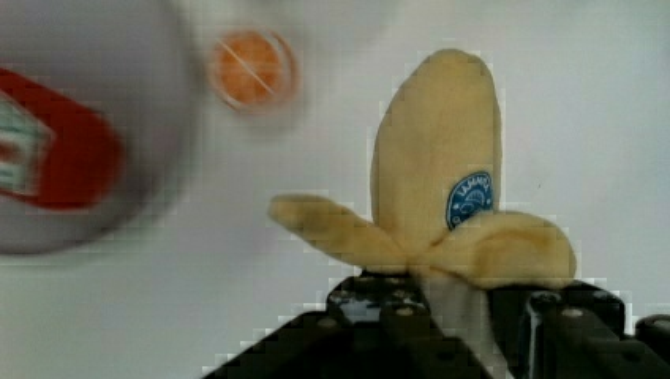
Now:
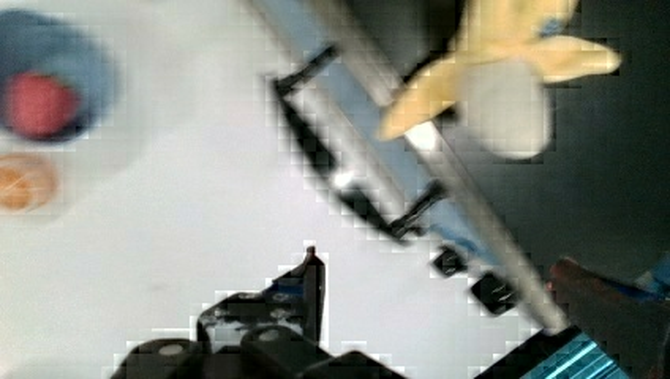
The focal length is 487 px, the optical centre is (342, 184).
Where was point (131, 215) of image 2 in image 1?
out of view
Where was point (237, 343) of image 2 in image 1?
on the gripper
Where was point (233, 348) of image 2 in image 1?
on the gripper
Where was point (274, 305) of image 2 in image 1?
on the gripper
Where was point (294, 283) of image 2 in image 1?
on the gripper
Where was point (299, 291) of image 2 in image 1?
on the gripper
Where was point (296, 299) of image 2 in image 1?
on the gripper
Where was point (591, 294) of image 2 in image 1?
on the gripper
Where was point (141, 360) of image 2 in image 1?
on the gripper
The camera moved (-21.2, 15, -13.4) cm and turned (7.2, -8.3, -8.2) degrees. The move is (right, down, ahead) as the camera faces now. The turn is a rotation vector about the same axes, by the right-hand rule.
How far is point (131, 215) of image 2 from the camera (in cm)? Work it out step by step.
Match in image 1: out of view, so can't triangulate
Estimated depth ≈ 52.4 cm
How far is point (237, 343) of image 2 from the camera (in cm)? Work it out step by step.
Match in image 1: it moves with the camera, so can't triangulate
Estimated depth ≈ 10.8 cm
